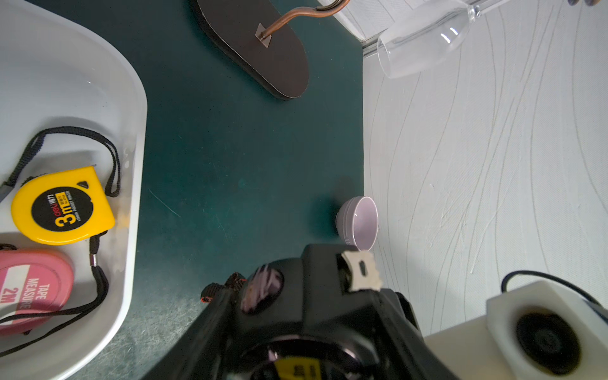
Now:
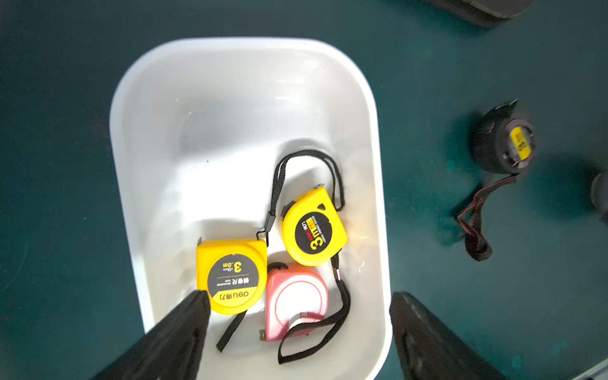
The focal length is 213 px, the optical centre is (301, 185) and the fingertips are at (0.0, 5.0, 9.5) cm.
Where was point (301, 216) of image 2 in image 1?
[49, 188]
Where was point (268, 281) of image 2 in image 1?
out of view
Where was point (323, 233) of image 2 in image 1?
[78, 211]
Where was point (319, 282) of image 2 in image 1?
[62, 266]
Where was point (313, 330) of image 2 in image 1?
[39, 324]
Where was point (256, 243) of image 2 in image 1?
out of view
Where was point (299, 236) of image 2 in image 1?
[39, 209]
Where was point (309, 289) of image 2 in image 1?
[42, 274]
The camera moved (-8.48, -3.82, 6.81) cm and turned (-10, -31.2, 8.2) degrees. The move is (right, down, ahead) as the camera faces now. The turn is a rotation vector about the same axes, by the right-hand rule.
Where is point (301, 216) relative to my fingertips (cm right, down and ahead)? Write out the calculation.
Same point in image 1: (49, 188)
Lens distortion: small
With the camera's turn undone = (49, 188) rotated by (10, 31.2, -8.2) degrees = (229, 173)
Disparity in x = 229 - 301 = -72 px
Pixels from centre = 229 - 301 = -72 px
Depth = (focal length * move right - pixels from centre * move ahead) / disparity = (213 * (-8.48) - (-72) * 6.81) / (-72) = (-1806.24 - (-490.32)) / (-72) = -1315.92 / (-72) = 18.3 cm
Right of the camera ~ 0.1 cm
Down from the camera ~ 2.5 cm
From the fingertips = (right, down, depth) - fingertips = (0.1, 2.5, 18.3) - (0.0, 5.0, 9.5) = (0.1, -2.5, 8.8) cm
Between the fingers? no
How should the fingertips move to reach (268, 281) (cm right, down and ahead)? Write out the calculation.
Same point in image 1: out of view, so can't triangulate
Depth by eye ~ 18.6 cm
Right of the camera ~ -2.9 cm
Down from the camera ~ 7.9 cm
From the fingertips = (right, down, depth) - fingertips = (-2.9, 7.9, 18.6) - (0.0, 5.0, 9.5) = (-2.9, 2.9, 9.1) cm
Between the fingers? no
